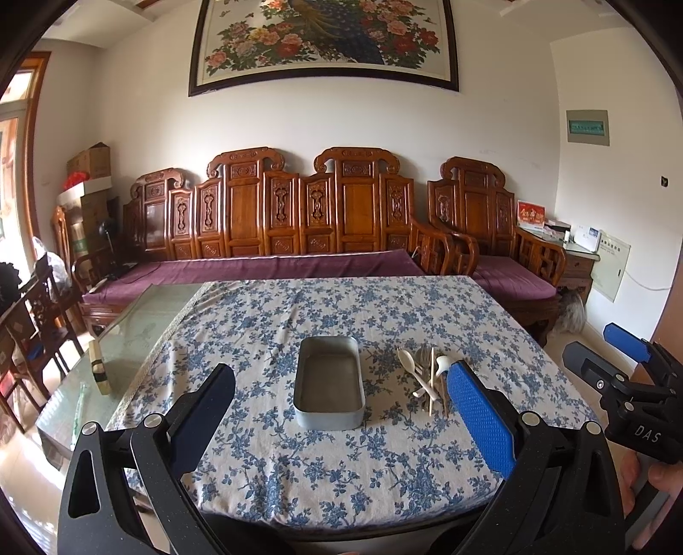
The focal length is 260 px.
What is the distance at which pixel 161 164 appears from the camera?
54.44 inches

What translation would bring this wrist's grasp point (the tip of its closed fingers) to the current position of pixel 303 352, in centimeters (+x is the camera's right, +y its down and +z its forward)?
(-8.1, 10.1, 42.8)

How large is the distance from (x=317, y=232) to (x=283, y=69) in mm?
1125

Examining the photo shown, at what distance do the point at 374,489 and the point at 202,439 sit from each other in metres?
0.350

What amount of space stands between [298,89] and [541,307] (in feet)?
6.286

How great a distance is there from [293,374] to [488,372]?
1.455ft

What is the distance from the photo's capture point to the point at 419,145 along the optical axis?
145.3cm

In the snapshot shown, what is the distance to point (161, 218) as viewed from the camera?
1.477m

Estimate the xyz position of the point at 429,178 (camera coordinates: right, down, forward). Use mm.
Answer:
(579, -735, 1539)

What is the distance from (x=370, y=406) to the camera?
0.462 meters

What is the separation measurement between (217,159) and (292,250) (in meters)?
0.793

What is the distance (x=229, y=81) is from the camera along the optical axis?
1.183 m

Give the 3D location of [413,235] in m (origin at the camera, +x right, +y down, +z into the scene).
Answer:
(0.437, -0.333, 1.522)

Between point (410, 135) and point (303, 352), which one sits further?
point (410, 135)

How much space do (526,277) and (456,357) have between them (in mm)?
1043

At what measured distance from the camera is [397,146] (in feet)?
4.776

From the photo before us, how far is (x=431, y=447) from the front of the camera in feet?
1.215

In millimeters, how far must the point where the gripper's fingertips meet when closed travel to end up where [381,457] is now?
336

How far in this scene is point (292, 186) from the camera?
1.484 m

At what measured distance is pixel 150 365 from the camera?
0.512 m

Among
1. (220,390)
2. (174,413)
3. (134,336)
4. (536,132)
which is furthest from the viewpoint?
(536,132)

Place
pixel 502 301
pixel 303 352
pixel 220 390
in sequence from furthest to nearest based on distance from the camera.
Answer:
pixel 502 301
pixel 303 352
pixel 220 390

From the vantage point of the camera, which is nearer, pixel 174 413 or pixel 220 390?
pixel 174 413

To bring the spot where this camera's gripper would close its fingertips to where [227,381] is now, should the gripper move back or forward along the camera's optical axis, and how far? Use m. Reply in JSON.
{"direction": "back", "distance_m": 0.025}

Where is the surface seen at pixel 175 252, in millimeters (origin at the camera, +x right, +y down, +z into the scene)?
(-1135, -264, 1528)

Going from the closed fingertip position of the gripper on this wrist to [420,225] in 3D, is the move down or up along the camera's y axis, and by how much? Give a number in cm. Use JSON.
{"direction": "up", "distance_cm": 39.5}

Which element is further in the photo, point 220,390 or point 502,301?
point 502,301
